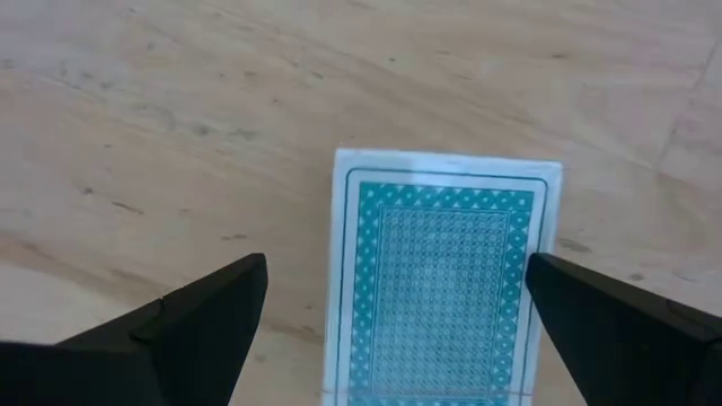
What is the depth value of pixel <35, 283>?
approx. 4.9 inches
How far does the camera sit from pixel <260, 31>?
approx. 4.5 inches
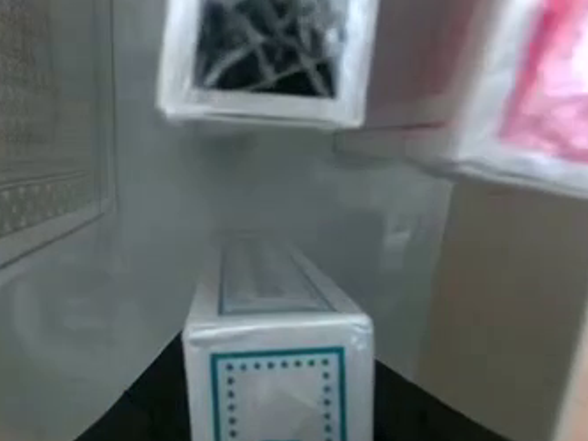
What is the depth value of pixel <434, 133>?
approx. 2.3 inches
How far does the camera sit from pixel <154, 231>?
approx. 5.5 inches
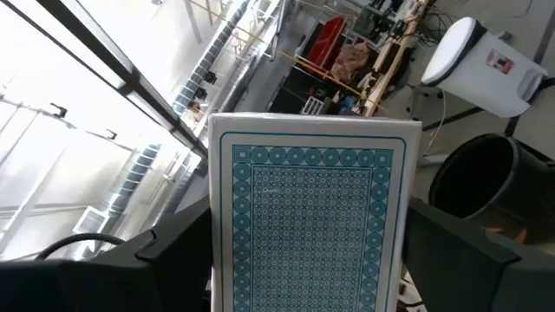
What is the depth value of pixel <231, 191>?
approx. 3.5 inches
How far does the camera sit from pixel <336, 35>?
approx. 172.1 inches
